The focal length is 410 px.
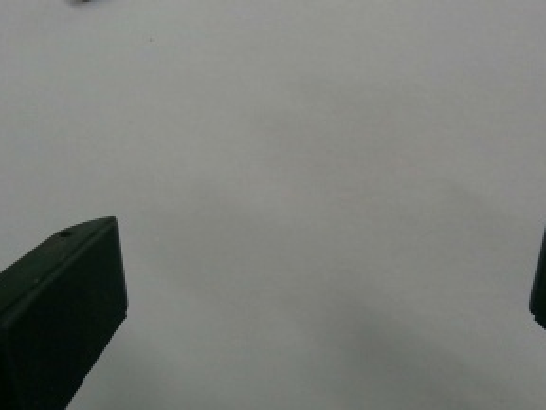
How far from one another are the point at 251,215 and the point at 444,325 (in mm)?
84

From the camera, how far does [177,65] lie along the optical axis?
0.211m

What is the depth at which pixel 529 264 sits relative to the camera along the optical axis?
14.8 centimetres

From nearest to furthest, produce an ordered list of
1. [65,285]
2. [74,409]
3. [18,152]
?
[65,285]
[74,409]
[18,152]

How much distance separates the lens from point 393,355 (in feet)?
0.461

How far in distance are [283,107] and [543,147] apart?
113 millimetres

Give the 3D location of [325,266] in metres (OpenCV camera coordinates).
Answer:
(0.020, 0.024, 0.157)

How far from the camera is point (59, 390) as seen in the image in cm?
6.9

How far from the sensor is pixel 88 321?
0.078m

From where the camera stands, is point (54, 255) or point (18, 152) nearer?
point (54, 255)

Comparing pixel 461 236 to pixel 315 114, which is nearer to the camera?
pixel 461 236

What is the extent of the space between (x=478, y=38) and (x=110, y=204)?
18.9 centimetres

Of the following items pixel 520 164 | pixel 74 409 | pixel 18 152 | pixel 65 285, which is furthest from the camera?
pixel 18 152

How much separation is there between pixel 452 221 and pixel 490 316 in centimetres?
3.8

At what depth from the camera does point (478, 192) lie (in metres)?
0.163

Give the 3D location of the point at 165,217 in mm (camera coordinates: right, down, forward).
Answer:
(-45, 5, 174)

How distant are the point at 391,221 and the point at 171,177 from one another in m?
0.096

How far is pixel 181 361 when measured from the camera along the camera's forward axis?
0.486ft

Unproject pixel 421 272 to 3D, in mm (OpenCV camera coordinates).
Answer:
(56, 25, 152)

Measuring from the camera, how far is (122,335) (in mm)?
154

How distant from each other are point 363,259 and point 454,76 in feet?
0.327

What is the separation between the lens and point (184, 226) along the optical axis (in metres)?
0.171

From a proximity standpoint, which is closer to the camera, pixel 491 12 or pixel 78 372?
pixel 78 372
